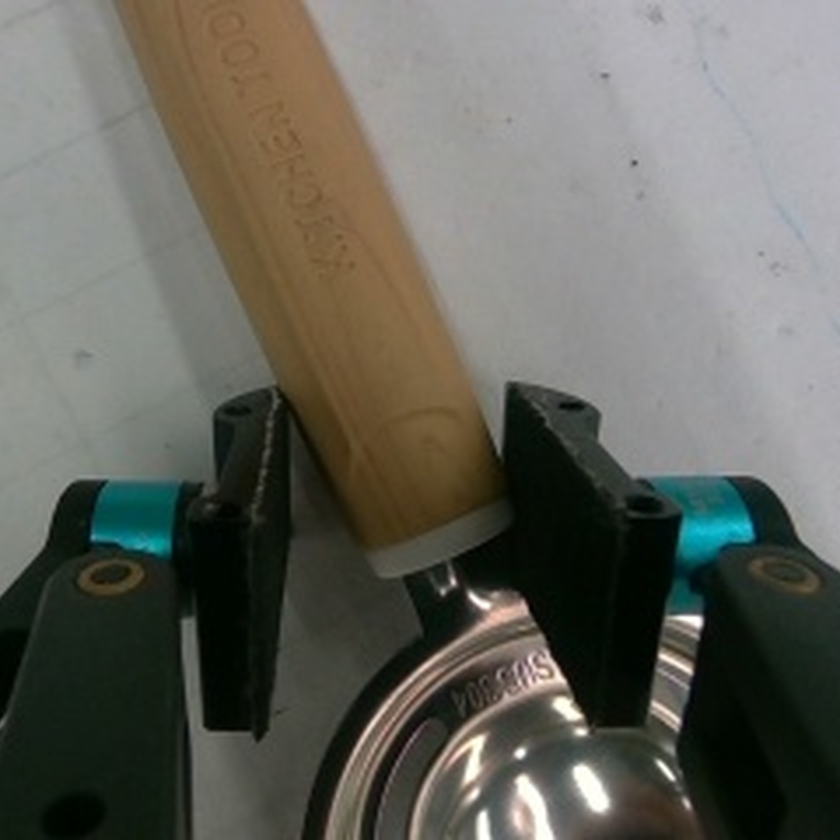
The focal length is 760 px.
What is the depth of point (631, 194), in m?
0.113
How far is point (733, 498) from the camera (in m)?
0.077
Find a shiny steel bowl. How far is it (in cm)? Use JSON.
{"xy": [523, 750], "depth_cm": 10.0}
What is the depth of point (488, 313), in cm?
11.2
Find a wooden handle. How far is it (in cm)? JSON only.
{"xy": [292, 194], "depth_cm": 9.6}
